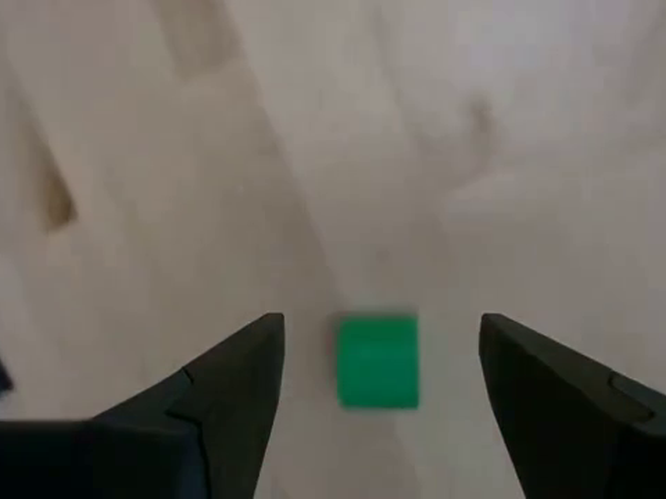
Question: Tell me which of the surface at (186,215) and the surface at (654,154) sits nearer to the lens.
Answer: the surface at (654,154)

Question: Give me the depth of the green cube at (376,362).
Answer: 16.7 cm

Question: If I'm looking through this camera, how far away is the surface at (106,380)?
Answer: 21.2 cm

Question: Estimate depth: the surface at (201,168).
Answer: 18.4 cm

